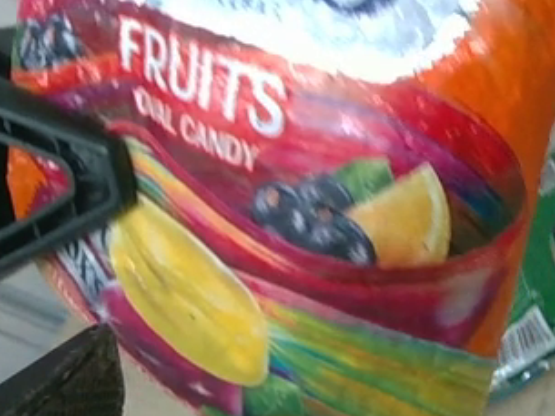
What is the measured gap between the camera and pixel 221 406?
156mm

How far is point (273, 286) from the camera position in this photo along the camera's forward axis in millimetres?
133

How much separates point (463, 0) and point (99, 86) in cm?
8.3

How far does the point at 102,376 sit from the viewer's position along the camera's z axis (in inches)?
3.67

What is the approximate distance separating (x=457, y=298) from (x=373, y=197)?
0.071ft

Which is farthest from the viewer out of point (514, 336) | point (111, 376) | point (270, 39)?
point (514, 336)

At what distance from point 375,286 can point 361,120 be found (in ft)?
0.092

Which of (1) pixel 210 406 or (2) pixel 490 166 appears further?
(1) pixel 210 406

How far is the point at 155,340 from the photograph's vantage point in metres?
0.165

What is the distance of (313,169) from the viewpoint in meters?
0.119

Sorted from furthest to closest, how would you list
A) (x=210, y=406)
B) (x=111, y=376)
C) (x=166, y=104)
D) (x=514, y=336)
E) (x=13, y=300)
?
(x=13, y=300)
(x=514, y=336)
(x=210, y=406)
(x=166, y=104)
(x=111, y=376)

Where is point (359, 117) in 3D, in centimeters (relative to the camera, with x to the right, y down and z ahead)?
(1.3, -1.4, 11.0)

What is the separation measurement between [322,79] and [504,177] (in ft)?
0.106

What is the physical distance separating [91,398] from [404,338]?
0.173 ft

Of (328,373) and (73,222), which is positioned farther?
(73,222)

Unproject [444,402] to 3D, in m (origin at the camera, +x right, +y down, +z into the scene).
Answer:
(0.029, 0.034, 0.126)

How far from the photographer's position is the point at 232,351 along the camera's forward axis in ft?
0.483

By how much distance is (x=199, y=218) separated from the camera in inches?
5.56

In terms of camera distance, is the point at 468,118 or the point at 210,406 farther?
the point at 210,406

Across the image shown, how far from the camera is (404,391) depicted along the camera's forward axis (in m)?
0.127

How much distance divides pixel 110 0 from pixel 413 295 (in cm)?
8.1

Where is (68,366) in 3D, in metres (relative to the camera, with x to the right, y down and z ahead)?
(-0.023, 0.018, 0.087)

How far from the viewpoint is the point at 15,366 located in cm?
81.1
